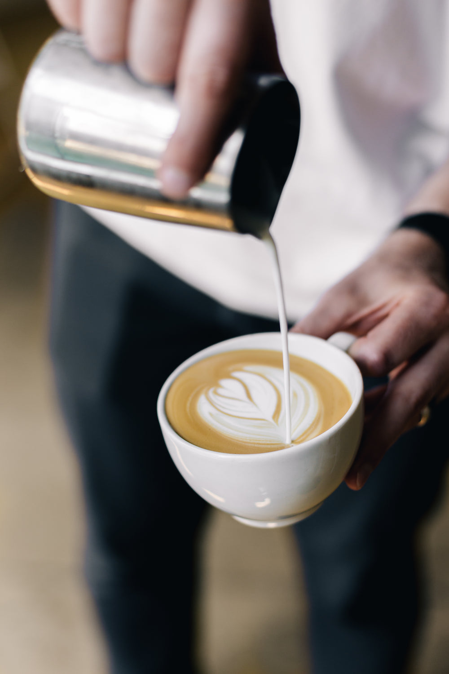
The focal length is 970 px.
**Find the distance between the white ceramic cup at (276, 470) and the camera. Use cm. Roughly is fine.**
44 cm

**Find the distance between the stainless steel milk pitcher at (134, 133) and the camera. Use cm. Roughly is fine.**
40 cm

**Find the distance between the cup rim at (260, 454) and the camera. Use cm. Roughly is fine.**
44 cm

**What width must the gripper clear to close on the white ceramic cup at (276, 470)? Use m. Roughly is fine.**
0.09 m

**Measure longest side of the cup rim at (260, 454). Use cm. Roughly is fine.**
10 cm

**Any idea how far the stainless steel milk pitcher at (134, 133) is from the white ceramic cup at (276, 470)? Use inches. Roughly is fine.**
6 in

